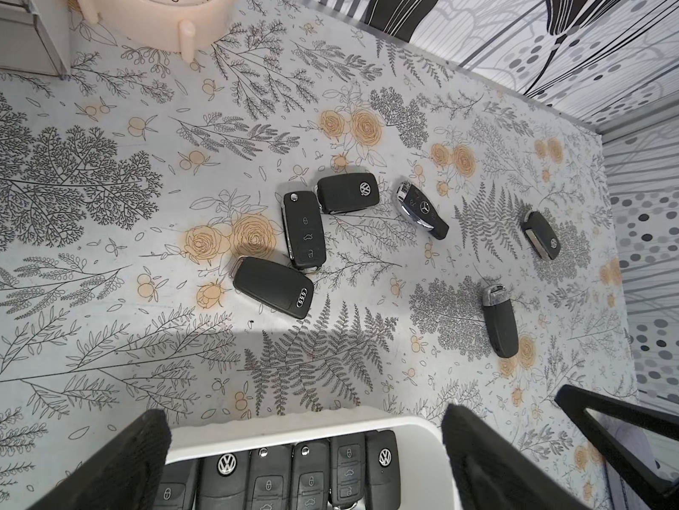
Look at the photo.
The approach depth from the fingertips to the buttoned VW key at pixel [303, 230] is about 6.7 inches.
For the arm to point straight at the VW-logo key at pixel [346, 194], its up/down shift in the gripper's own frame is 0.6 inches up.
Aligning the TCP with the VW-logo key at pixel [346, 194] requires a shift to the right.
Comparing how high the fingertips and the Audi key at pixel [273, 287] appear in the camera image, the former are lower.
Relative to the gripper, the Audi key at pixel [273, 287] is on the left.
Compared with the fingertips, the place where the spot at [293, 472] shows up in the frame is lower.
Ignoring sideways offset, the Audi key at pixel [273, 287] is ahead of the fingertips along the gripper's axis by 5.2 inches.
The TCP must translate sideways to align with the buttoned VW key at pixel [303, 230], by 0.1 inches right.
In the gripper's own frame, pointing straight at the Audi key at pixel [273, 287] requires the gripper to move down.
